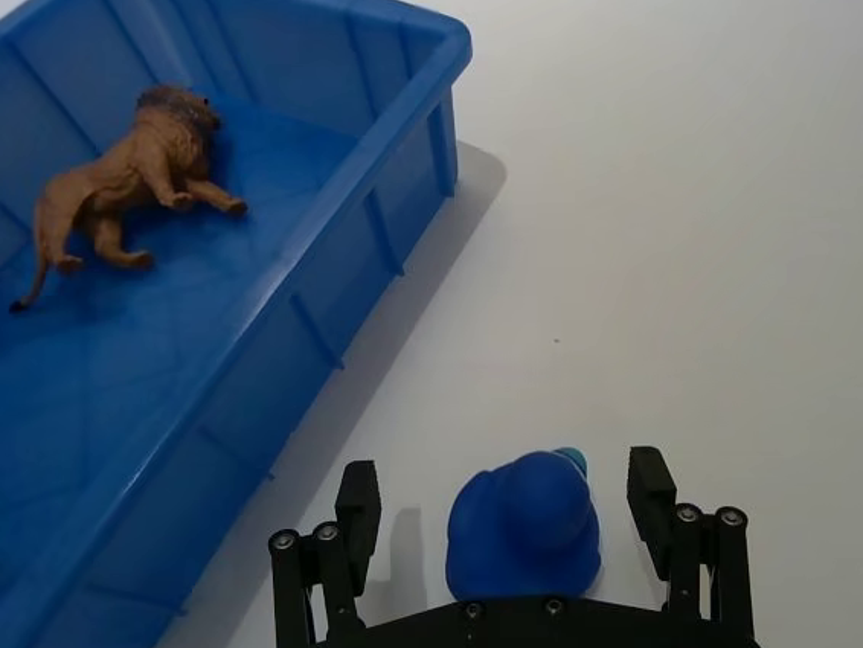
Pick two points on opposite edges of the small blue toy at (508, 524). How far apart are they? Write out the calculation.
Actual size ≈ 4.4 cm
Edges: (447, 526), (598, 522)
Size in pixels = √((598 - 447)² + (526 - 522)²) = 151 px
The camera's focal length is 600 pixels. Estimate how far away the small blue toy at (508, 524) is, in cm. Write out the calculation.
Distance from the camera = focal length × actual size / size in pixels = 600 × 4.4 / 151 = 17.5 cm
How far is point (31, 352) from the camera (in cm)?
23.3
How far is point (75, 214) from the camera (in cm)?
23.6
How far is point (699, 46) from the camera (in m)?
0.32
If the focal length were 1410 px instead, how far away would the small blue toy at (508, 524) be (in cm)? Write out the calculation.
Distance from the camera = focal length × actual size / size in pixels = 1410 × 4.4 / 151 = 41.1 cm
